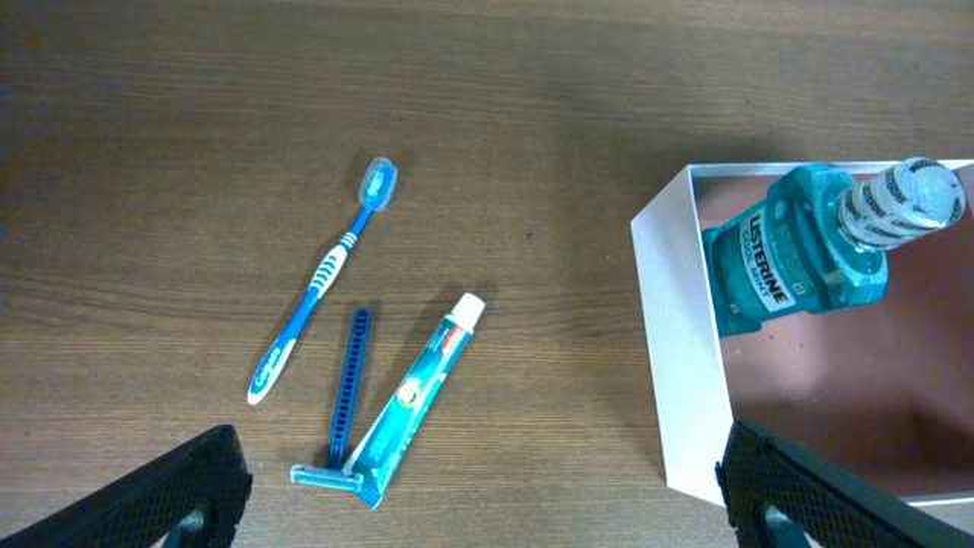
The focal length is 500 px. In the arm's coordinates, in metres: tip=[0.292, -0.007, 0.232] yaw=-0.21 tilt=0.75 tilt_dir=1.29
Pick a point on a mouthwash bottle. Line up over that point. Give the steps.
Mouthwash bottle: at (796, 256)
Spot straight below the gripper: (460, 429)
Offset right in the picture ≈ 0.165 m
Offset up in the picture ≈ 0.086 m
Picture right, in the arm's axes = (cos(yaw), sin(yaw)) = (cos(-0.21), sin(-0.21)) = (0.978, -0.208)
Picture up, in the arm's axes = (-sin(yaw), cos(yaw)) = (0.208, 0.978)
Move = offset right × picture right + offset up × picture up = 0.165 × (0.978, -0.208) + 0.086 × (0.208, 0.978) = (0.179, 0.050) m
Goal = tip + move = (0.292, -0.007) + (0.179, 0.050) = (0.471, 0.043) m
Distance to move = √(0.179² + 0.050²) = 0.186 m
Lined up already (within 0.02 m)? 0.186 ≥ 0.02, so no
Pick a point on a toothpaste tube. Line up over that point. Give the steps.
Toothpaste tube: at (370, 465)
Spot straight below the gripper: (460, 429)
Offset right in the picture ≈ -0.055 m
Offset up in the picture ≈ -0.022 m
Picture right, in the arm's axes = (cos(yaw), sin(yaw)) = (cos(-0.21), sin(-0.21)) = (0.978, -0.208)
Picture up, in the arm's axes = (-sin(yaw), cos(yaw)) = (0.208, 0.978)
Move = offset right × picture right + offset up × picture up = -0.055 × (0.978, -0.208) + (-0.022) × (0.208, 0.978) = (-0.058, -0.010) m
Goal = tip + move = (0.292, -0.007) + (-0.058, -0.010) = (0.234, -0.017) m
Distance to move = √((-0.058)² + (-0.010)²) = 0.059 m
Lined up already (within 0.02 m)? 0.059 ≥ 0.02, so no
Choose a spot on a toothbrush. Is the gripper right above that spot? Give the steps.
Toothbrush: at (376, 189)
Spot straight below the gripper: (460, 429)
Offset right in the picture ≈ -0.064 m
Offset up in the picture ≈ 0.160 m
Picture right, in the arm's axes = (cos(yaw), sin(yaw)) = (cos(-0.21), sin(-0.21)) = (0.978, -0.208)
Picture up, in the arm's axes = (-sin(yaw), cos(yaw)) = (0.208, 0.978)
Move = offset right × picture right + offset up × picture up = -0.064 × (0.978, -0.208) + 0.160 × (0.208, 0.978) = (-0.029, 0.170) m
Goal = tip + move = (0.292, -0.007) + (-0.029, 0.170) = (0.263, 0.163) m
Distance to move = √((-0.029)² + 0.170²) = 0.172 m
Lined up (within 0.02 m)? 0.172 ≥ 0.02, so no
